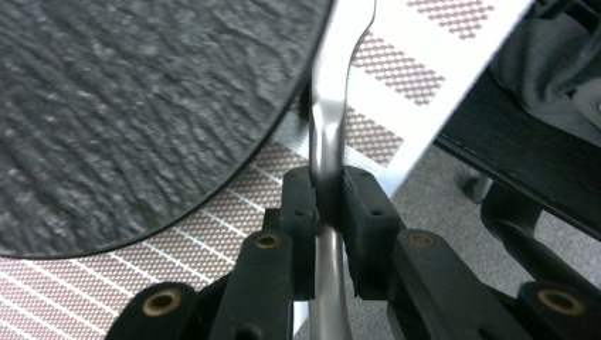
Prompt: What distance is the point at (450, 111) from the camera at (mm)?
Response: 96 mm

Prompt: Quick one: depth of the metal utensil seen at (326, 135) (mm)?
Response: 86 mm

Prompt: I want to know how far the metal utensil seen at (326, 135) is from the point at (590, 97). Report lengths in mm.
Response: 232 mm

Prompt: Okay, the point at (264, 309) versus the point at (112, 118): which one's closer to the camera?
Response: the point at (264, 309)

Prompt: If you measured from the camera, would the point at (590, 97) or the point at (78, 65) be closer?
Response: the point at (78, 65)

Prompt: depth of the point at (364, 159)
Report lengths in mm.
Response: 102 mm

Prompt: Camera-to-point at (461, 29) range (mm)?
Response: 90 mm

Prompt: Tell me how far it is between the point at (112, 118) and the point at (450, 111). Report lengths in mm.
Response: 104 mm

